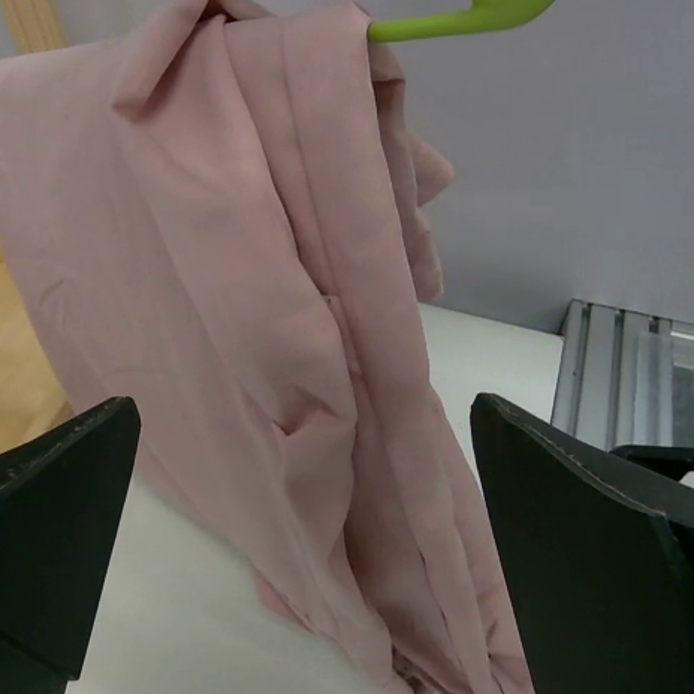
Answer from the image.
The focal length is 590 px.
> What's the distance to the fabric at <205, 181> from the camera position, in cm?
roughly 16.4 centimetres
> do i go right to grab the fabric at <205, 181>? Reply YES or NO.
NO
